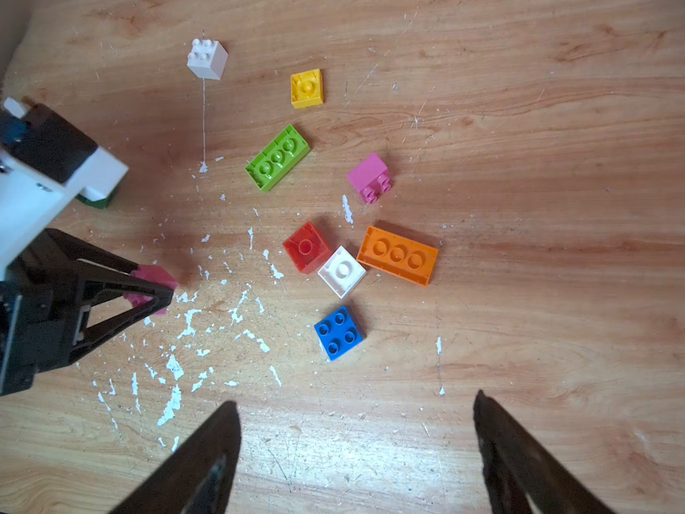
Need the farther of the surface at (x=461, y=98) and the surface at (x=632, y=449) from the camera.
surface at (x=461, y=98)
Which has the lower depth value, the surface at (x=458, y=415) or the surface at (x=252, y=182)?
surface at (x=458, y=415)
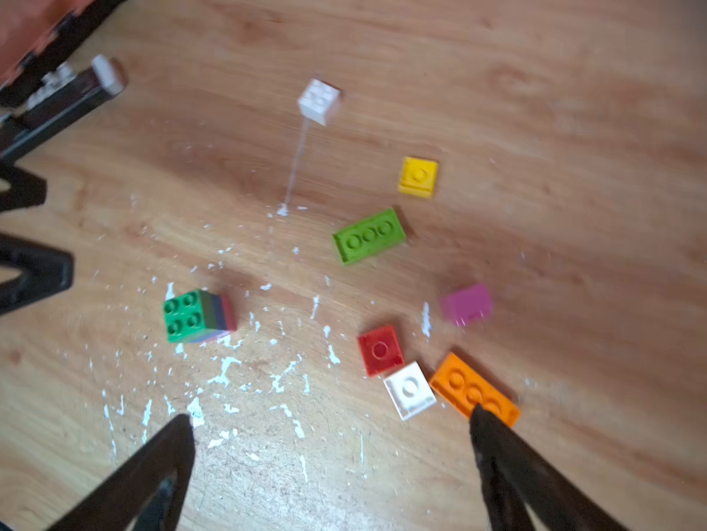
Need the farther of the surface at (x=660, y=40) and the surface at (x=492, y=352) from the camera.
surface at (x=660, y=40)
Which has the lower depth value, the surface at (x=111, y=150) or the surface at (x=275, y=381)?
surface at (x=275, y=381)
